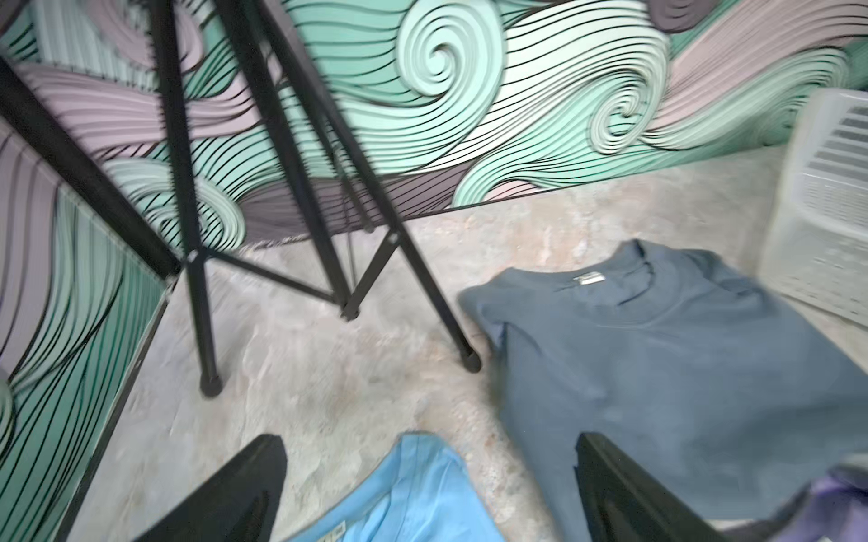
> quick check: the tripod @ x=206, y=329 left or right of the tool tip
Looks like left.
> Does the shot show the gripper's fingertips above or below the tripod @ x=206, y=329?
The gripper's fingertips appear below the tripod @ x=206, y=329 in the shot.
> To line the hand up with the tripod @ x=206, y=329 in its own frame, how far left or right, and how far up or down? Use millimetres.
It's 185 mm left and 65 mm down in the gripper's frame.
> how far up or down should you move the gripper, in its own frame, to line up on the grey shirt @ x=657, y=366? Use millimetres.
It's 113 mm down.
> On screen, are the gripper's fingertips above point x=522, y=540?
Yes.
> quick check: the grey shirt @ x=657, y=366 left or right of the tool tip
Looks like right.
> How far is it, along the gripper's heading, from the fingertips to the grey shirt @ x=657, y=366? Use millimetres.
152 mm ahead.
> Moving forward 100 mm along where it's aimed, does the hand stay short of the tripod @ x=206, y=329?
Yes
